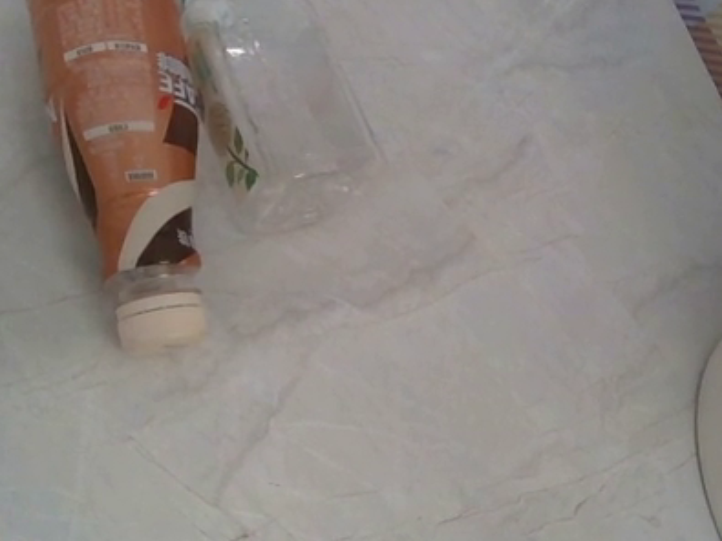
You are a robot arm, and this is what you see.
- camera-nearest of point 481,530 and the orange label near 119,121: The orange label near 119,121.
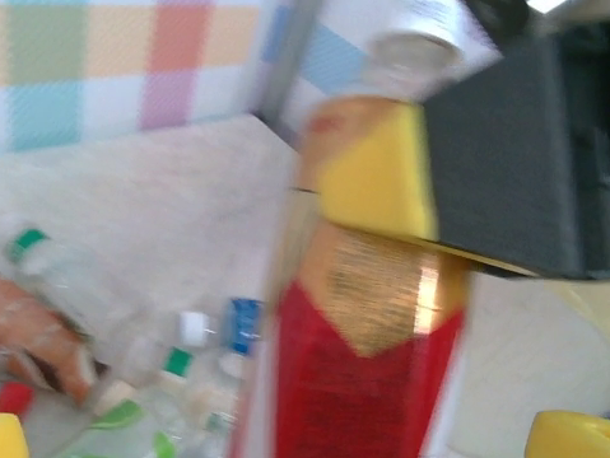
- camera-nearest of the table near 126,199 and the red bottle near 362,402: The red bottle.
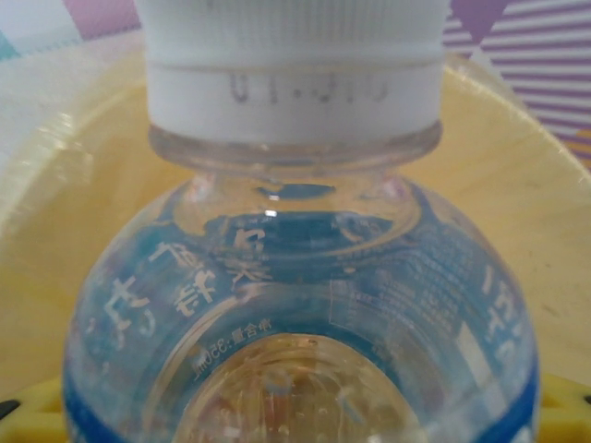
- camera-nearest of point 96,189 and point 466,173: Point 96,189.
